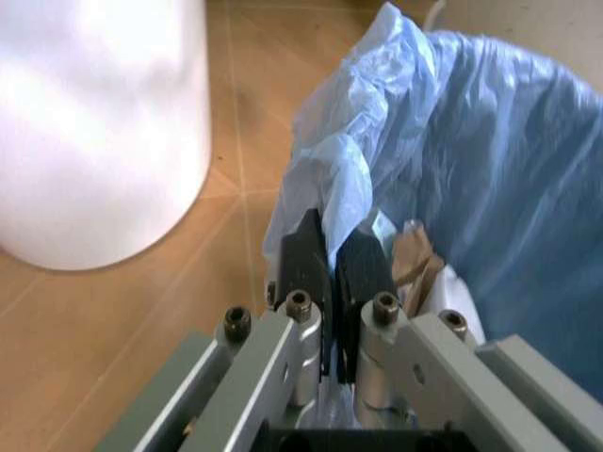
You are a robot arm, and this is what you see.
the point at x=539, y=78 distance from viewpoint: 16.8 cm
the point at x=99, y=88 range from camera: 27.6 cm
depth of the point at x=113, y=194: 35.8 cm
